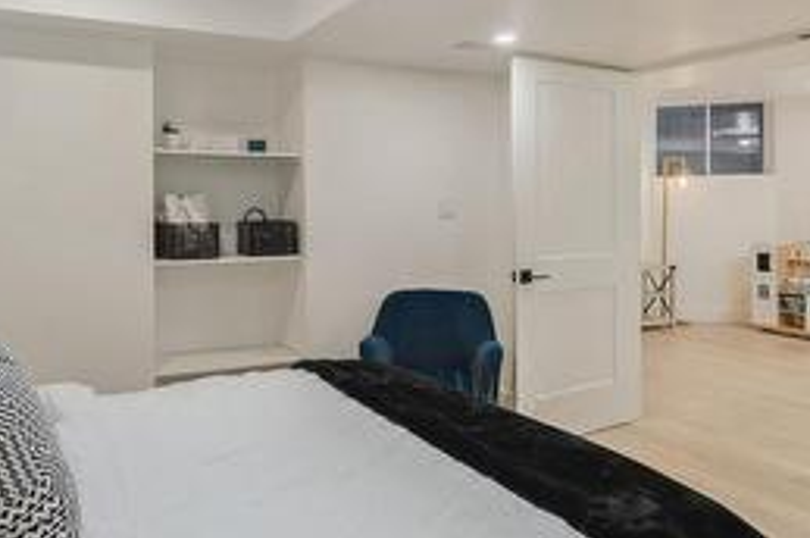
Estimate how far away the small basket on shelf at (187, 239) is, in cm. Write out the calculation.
Edges: (153, 239), (220, 239)
Real size ≈ 33.9 cm
Size in pixels = 220 − 153 = 67 px
Focal length ≈ 680 px
Depth = focal length × real size / size in pixels = 680 × 33.9 / 67 = 344.1 cm
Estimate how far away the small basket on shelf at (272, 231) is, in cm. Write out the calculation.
Edges: (236, 231), (300, 231)
Real size ≈ 34.7 cm
Size in pixels = 300 − 236 = 64 px
Depth = focal length × real size / size in pixels = 680 × 34.7 / 64 = 368.7 cm
